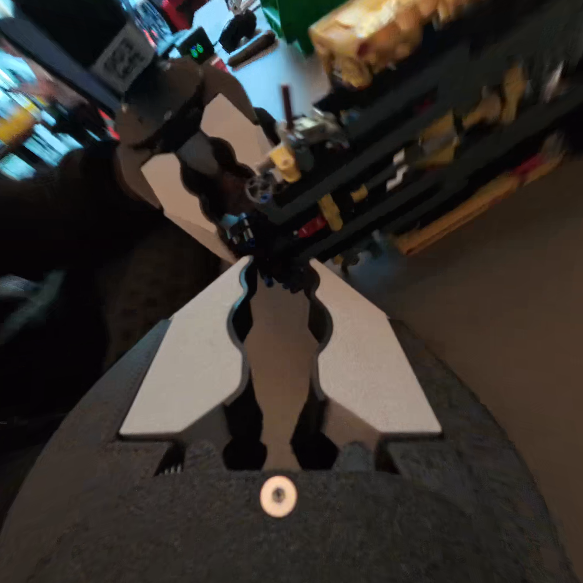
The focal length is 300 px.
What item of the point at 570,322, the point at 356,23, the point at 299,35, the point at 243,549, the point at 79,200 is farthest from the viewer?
the point at 299,35

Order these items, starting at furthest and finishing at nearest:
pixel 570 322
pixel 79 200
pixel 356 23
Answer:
pixel 79 200 > pixel 570 322 > pixel 356 23

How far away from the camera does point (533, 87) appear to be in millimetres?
143

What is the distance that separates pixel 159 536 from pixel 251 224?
0.405 ft

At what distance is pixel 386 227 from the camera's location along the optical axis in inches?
6.73

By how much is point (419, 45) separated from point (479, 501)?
5.66 inches

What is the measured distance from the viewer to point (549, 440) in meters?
0.120

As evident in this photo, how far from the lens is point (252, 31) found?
2.163ft

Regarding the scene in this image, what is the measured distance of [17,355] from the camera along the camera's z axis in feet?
1.214

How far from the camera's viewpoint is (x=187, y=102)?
0.622 ft

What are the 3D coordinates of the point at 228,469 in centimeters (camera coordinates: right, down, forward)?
(-3.6, 9.8, 16.3)

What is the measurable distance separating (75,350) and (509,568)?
0.477 m

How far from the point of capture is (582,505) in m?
0.108

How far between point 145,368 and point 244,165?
5.19 inches

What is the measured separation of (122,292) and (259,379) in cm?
17.1

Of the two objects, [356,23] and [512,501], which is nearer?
[512,501]

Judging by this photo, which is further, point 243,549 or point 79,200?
point 79,200

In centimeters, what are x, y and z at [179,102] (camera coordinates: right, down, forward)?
(-7.4, -12.3, 19.1)

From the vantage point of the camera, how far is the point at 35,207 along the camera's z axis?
1.068 feet

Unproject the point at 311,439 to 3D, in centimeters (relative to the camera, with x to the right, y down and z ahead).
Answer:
(0.9, 7.7, 15.5)

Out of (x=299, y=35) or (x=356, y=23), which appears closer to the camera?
(x=356, y=23)

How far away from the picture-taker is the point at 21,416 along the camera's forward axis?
1.195 feet
